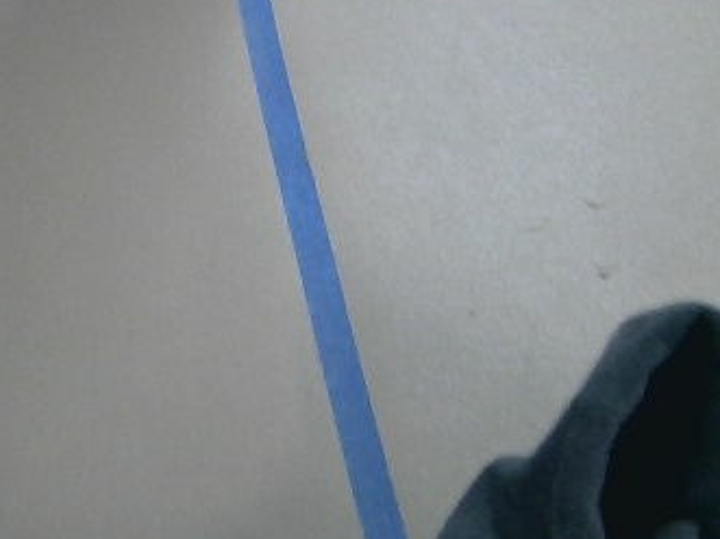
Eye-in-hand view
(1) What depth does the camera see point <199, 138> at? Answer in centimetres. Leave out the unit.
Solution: 29
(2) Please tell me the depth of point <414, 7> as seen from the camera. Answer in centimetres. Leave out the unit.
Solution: 31
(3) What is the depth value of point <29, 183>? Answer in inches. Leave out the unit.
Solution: 11
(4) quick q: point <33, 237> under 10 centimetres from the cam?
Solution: No.
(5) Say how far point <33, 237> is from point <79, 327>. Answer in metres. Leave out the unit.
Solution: 0.03
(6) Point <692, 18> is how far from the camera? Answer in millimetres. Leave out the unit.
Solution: 314
